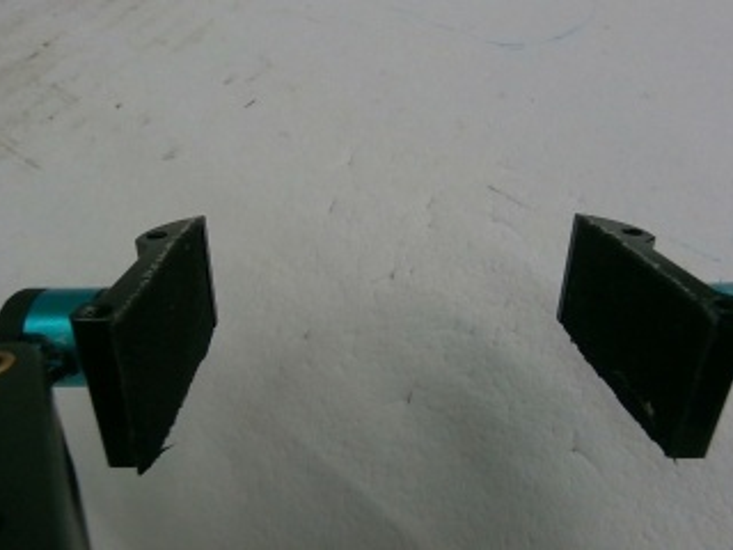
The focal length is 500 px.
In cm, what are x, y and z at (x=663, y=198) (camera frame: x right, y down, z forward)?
(8.7, -2.3, 14.8)

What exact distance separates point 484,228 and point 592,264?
0.046 metres

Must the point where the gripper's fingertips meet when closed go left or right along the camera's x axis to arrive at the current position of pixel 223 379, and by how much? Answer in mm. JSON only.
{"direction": "left", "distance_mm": 38}

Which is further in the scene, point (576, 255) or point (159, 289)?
point (576, 255)

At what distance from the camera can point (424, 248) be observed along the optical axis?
0.447ft

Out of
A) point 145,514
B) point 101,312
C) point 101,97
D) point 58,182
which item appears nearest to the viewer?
point 101,312

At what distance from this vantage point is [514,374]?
0.389 feet

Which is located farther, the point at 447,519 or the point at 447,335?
the point at 447,335

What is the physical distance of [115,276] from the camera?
0.128 m

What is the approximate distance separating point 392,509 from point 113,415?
0.196 feet

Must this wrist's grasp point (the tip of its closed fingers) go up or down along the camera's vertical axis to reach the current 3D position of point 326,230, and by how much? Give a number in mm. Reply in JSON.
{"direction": "up", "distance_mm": 19}

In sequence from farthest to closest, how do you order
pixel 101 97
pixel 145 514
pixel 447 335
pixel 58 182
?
pixel 101 97
pixel 58 182
pixel 447 335
pixel 145 514

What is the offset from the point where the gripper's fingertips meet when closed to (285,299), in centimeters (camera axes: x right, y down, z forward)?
(-2.5, 0.0, 1.4)

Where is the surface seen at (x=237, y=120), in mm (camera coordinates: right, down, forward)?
(-42, -50, 160)

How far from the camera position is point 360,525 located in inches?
3.95

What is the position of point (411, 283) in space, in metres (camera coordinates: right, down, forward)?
(0.012, 0.002, 0.131)

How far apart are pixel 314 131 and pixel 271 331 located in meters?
0.070

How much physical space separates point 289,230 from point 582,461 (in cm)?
9.1

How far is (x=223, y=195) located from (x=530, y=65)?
0.118 m

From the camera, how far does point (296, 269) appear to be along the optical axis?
0.131m

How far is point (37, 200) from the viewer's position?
141 mm

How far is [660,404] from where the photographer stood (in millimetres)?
80

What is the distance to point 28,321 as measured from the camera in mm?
75

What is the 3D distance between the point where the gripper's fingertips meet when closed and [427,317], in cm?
1.7

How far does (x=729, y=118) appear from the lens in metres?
0.168

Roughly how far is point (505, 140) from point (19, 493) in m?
0.151

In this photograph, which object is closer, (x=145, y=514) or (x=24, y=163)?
(x=145, y=514)
